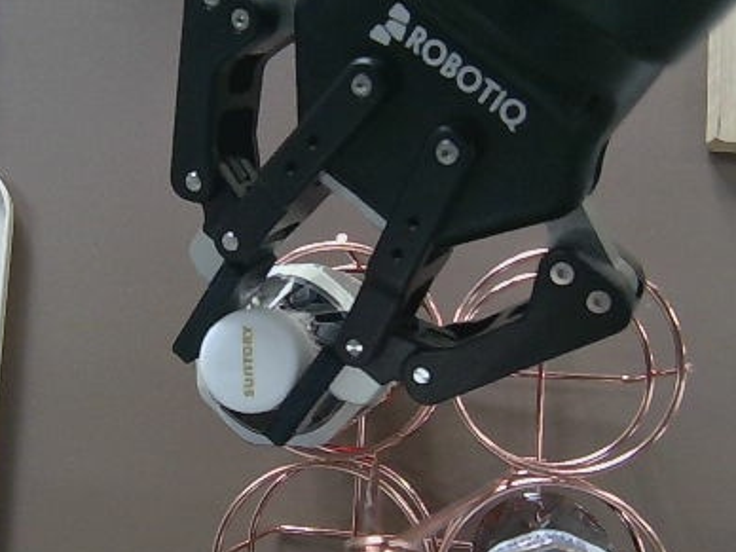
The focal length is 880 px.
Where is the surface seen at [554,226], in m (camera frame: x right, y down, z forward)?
(0.045, -0.012, 0.219)

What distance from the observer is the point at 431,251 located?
0.737 feet

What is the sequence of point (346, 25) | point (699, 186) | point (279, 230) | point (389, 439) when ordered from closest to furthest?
point (346, 25), point (279, 230), point (389, 439), point (699, 186)

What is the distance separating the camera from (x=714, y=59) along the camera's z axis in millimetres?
482

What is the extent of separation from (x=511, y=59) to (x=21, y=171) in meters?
0.374

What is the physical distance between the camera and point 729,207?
1.559 ft

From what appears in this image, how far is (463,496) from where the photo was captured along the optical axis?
1.477ft

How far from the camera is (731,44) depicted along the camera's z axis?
0.482m

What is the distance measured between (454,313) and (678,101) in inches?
6.39

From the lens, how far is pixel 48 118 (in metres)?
0.500

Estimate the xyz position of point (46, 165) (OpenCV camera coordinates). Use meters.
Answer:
(-0.183, -0.063, 0.494)

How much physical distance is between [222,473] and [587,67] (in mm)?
327

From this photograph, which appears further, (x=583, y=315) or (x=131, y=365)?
(x=131, y=365)

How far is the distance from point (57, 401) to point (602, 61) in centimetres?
37.1

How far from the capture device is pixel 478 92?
0.205 metres

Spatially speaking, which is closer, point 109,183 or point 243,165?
point 243,165

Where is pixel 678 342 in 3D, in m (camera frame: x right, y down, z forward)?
(0.146, 0.032, 0.432)

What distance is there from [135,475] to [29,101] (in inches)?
8.82

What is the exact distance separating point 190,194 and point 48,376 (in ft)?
0.864

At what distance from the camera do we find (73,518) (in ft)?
1.496

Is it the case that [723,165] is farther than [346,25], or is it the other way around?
[723,165]

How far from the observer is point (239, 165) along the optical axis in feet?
0.838

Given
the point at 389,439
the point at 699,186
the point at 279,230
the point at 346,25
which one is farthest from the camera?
the point at 699,186
